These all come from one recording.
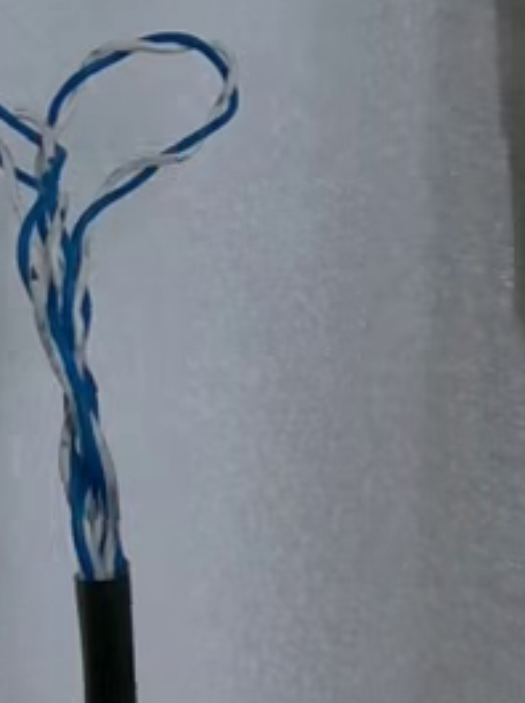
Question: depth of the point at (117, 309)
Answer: Somewhere near 14.6 cm.

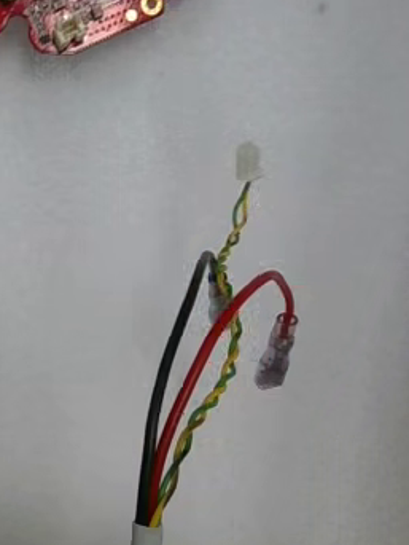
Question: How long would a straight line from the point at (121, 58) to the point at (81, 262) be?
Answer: Straight line: 6.3 cm.

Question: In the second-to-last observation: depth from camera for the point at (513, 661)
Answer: I'd say 18.1 cm.

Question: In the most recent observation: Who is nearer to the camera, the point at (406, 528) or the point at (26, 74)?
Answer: The point at (26, 74) is nearer the lens.

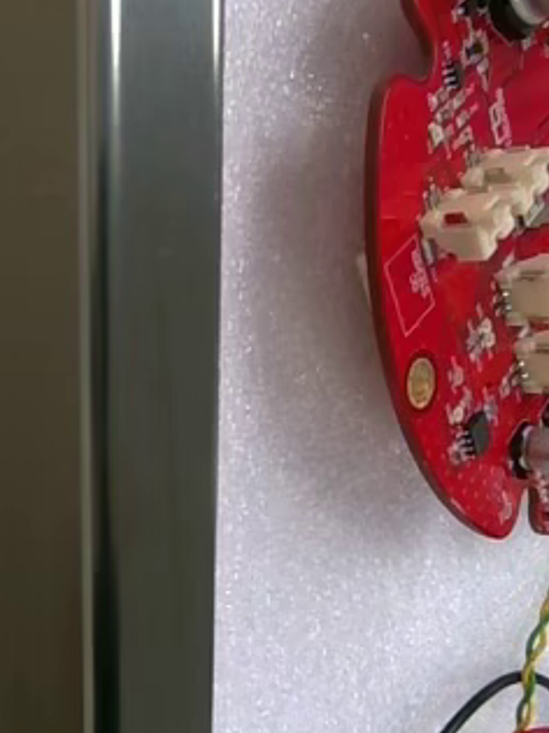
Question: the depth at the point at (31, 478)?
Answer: 10.4 cm.

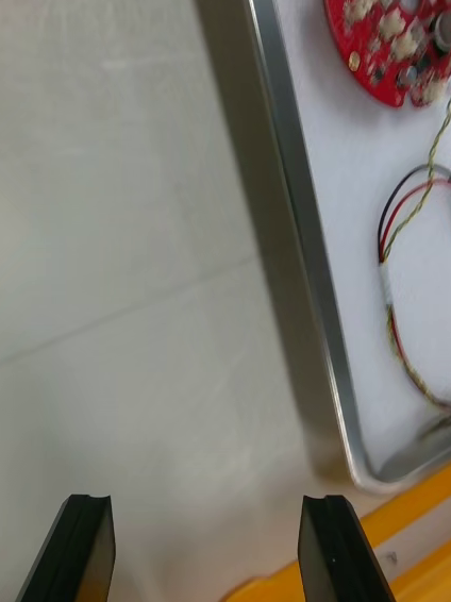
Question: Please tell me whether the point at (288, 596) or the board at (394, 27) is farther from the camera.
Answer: The point at (288, 596).

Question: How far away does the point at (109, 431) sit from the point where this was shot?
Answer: I'd say 19.5 cm.

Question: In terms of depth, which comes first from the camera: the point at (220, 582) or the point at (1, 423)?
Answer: Should be the point at (1, 423).

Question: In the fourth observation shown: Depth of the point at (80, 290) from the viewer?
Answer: The depth is 17.5 cm.

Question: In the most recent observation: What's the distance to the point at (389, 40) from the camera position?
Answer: Approximately 19.5 cm.

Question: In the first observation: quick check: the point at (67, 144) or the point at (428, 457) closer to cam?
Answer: The point at (67, 144), I think.

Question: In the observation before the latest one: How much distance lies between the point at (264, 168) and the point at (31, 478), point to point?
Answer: Somewhere around 6.1 cm.

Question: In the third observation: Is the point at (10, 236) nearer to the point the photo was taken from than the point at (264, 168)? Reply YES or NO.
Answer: YES

